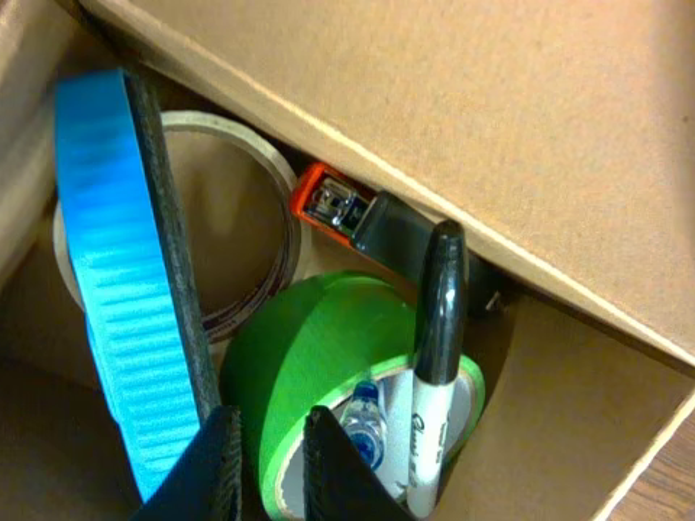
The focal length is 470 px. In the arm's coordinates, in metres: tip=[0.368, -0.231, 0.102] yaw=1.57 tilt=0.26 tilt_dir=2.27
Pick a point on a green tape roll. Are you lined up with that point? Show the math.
Green tape roll: at (325, 339)
Going straight down, the gripper lands at: (226, 270)
Error right in the picture ≈ 0.026 m
Error up in the picture ≈ -0.007 m
Picture right, in the arm's axes = (cos(yaw), sin(yaw)) = (cos(1.57), sin(1.57)) = (0.001, 1.000)
Picture up, in the arm's axes = (-sin(yaw), cos(yaw)) = (-1.000, 0.001)
Move = error right × picture right + error up × picture up = 0.026 × (0.001, 1.000) + (-0.007) × (-1.000, 0.001) = (0.007, 0.026) m
Target = tip + move = (0.368, -0.231) + (0.007, 0.026) = (0.375, -0.205) m
Length of the move = √(0.007² + 0.026²) = 0.027 m
Lined up (within 0.02 m)? 0.027 ≥ 0.02, so no
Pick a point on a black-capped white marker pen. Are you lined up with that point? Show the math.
Black-capped white marker pen: at (443, 284)
Going straight down, the gripper lands at: (226, 270)
Error right in the picture ≈ 0.048 m
Error up in the picture ≈ 0.020 m (measured in the arm's xy plane; from this camera angle, the point appears below the landing spot)
Picture right, in the arm's axes = (cos(yaw), sin(yaw)) = (cos(1.57), sin(1.57)) = (0.001, 1.000)
Picture up, in the arm's axes = (-sin(yaw), cos(yaw)) = (-1.000, 0.001)
Move = error right × picture right + error up × picture up = 0.048 × (0.001, 1.000) + 0.020 × (-1.000, 0.001) = (-0.020, 0.048) m
Target = tip + move = (0.368, -0.231) + (-0.020, 0.048) = (0.348, -0.183) m
Length of the move = √((-0.020)² + 0.048²) = 0.052 m
Lined up (within 0.02 m)? 0.052 ≥ 0.02, so no
